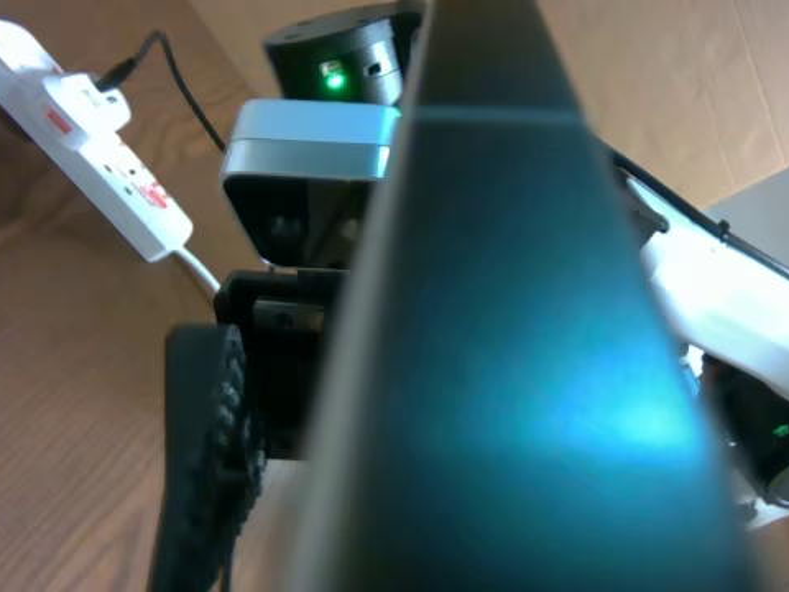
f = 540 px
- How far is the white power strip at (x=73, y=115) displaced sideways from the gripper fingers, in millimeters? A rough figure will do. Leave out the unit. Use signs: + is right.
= -289
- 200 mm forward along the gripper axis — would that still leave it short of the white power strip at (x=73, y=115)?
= Yes.
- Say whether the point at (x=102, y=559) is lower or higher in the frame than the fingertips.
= Lower.
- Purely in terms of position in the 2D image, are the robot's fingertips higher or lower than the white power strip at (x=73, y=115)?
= Lower.
